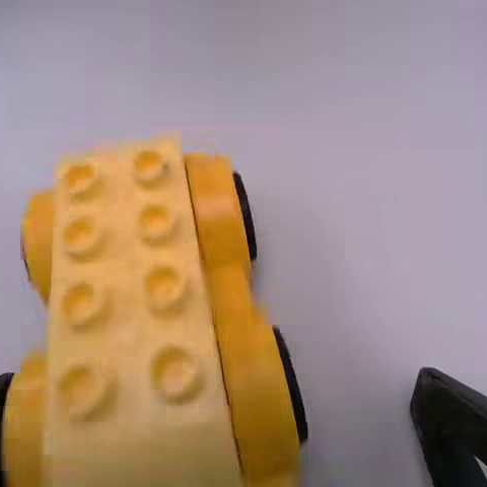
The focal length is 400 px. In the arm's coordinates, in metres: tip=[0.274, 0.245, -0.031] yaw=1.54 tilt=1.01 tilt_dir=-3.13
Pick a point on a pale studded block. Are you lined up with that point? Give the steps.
Pale studded block: at (122, 345)
Where the gripper would land, going straight down: (219, 394)
Gap right in the image ~ -0.015 m
Gap up in the image ~ 0.003 m
Image right, in the arm's axes = (cos(yaw), sin(yaw)) = (cos(1.54), sin(1.54)) = (0.031, 1.000)
Image up, in the arm's axes = (-sin(yaw), cos(yaw)) = (-1.000, 0.031)
Move = gap right * image right + gap up * image up = -0.015 * (0.031, 1.000) + 0.003 * (-1.000, 0.031) = (-0.003, -0.015) m
New position = tip + move = (0.274, 0.245) + (-0.003, -0.015) = (0.271, 0.230) m
Distance to move = sqrt((-0.003)**2 + (-0.015)**2) = 0.015 m
Lined up (within 0.02 m)? 0.015 < 0.02, so yes
